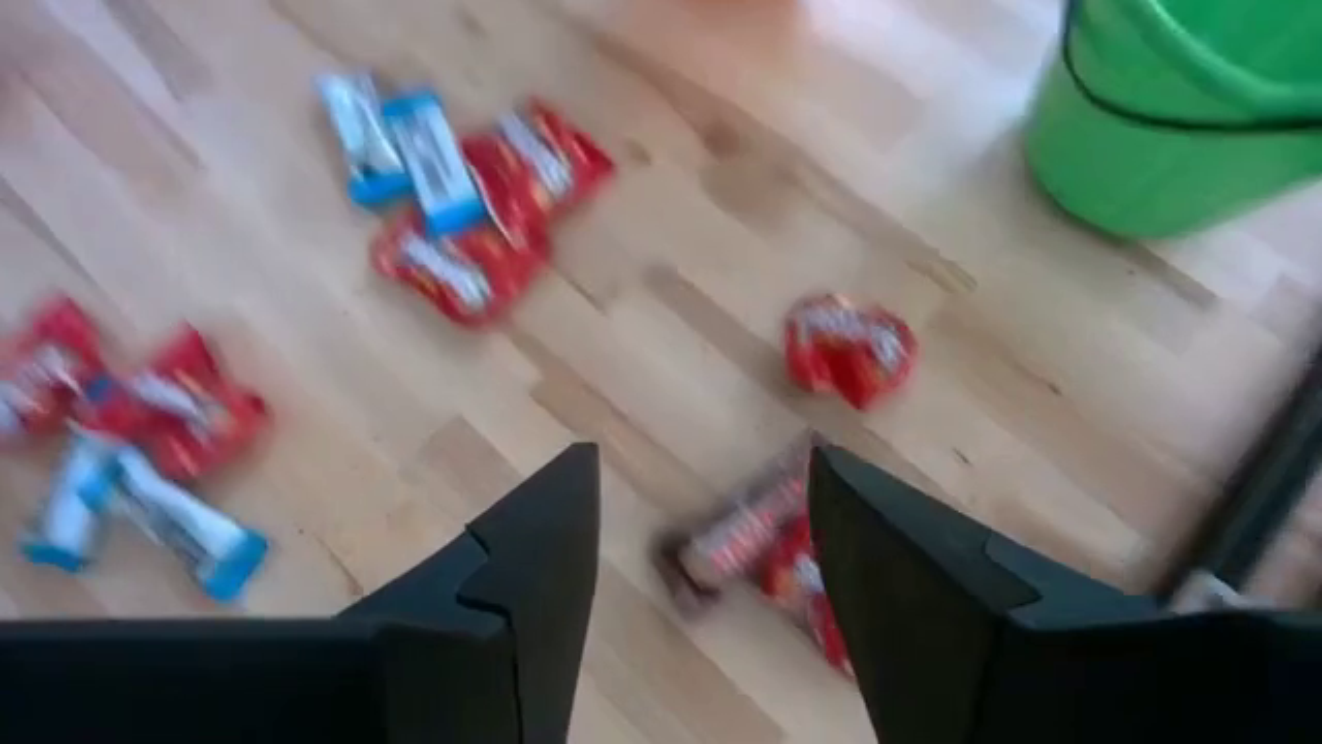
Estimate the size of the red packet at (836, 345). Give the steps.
Real size ≈ 6.2 cm
Opposite edges: (786, 326), (907, 373)
Size in the image = √((907 - 786)² + (373 - 326)²) = 130 px
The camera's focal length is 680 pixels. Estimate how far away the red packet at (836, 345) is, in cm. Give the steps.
Depth = focal length × real size / size in the image = 680 × 6.2 / 130 = 32.4 cm
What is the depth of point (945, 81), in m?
0.39
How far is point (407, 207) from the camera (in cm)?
37.6
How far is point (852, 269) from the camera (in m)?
0.36
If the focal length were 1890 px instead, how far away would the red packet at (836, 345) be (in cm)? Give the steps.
Depth = focal length × real size / size in the image = 1890 × 6.2 / 130 = 90.1 cm
